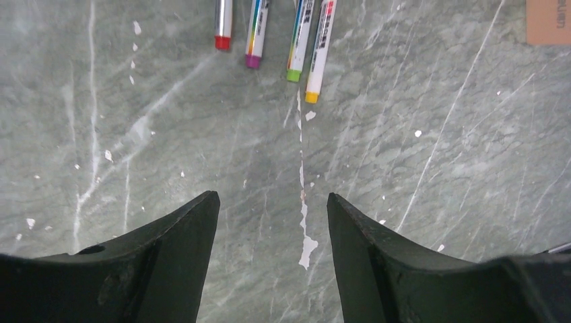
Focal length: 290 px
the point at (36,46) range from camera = 159 mm
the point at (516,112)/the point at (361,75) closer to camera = the point at (361,75)
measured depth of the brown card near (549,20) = 249 mm
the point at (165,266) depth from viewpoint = 81 mm
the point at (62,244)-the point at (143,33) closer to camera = the point at (143,33)
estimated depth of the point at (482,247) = 371 mm
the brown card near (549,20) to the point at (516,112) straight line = 89 mm
